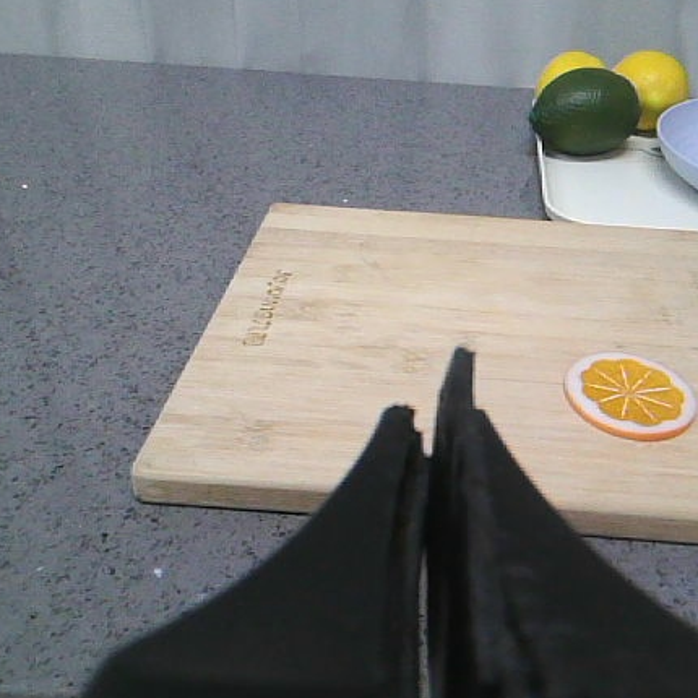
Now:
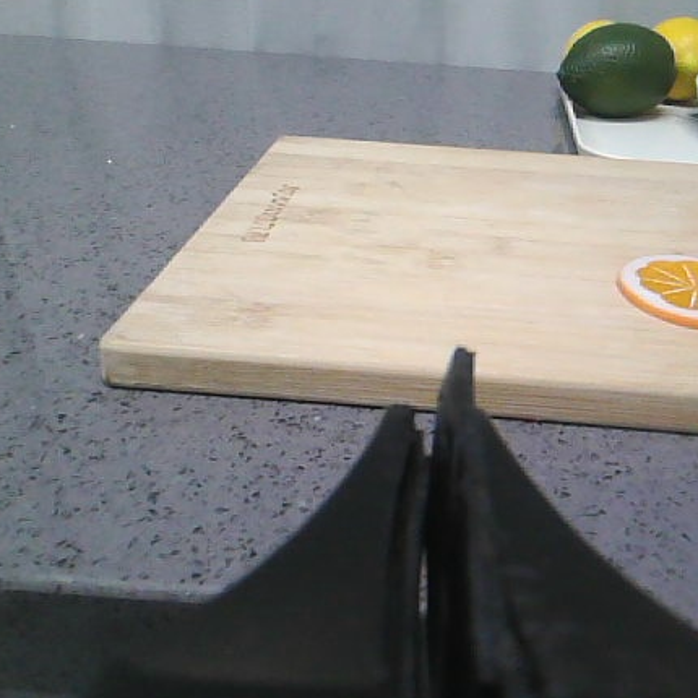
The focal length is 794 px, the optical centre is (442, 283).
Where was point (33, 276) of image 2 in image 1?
[64, 378]
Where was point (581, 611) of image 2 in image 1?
on the gripper
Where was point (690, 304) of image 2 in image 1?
[622, 413]
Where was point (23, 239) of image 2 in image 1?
[51, 333]
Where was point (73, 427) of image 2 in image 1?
[115, 546]
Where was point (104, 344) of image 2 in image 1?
[136, 472]
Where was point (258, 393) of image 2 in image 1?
[262, 508]
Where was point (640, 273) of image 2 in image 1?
[583, 377]
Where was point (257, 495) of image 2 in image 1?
hidden
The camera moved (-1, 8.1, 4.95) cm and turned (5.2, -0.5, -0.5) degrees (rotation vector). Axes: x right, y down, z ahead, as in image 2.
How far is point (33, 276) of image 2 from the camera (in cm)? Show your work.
In image 1: (64, 378)
Lens distortion: small
Corrected for the turn = (64, 378) rotated by (-5.2, 0.5, 0.5) degrees = (66, 448)
Disparity in y = 448 - 276 = 172 px
Pixels from centre = 448 - 283 = 165 px
Depth = (focal length × move down - pixels from centre × move ahead) / disparity = (794 × 8.1 - 165 × 4.95) / 172 = (6431.4 - 816.75) / 172 = 5614.65 / 172 = 32.6 cm
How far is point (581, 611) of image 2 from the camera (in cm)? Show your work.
In image 1: it moves with the camera, so can't triangulate
Depth ≈ 6.8 cm
